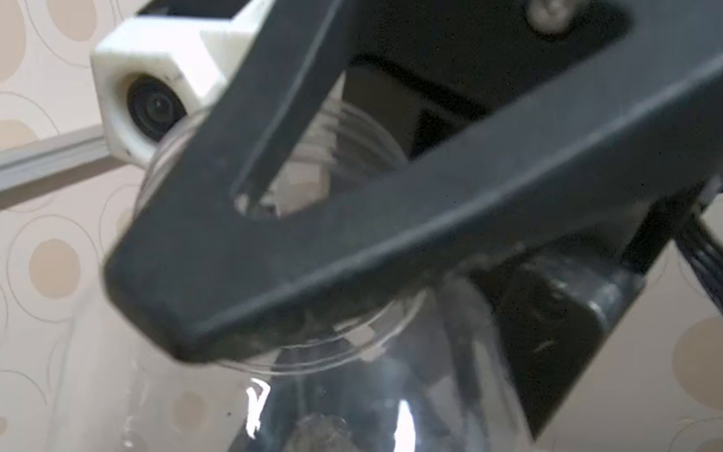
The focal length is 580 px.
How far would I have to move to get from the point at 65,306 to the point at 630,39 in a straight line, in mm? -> Around 628 mm.
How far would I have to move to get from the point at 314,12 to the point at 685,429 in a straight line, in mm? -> Around 731 mm.
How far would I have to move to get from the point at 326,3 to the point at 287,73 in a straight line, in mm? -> Around 11 mm.
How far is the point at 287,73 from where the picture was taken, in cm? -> Around 7.3 cm.
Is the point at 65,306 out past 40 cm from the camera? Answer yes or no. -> Yes.
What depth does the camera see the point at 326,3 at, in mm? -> Around 78 mm.
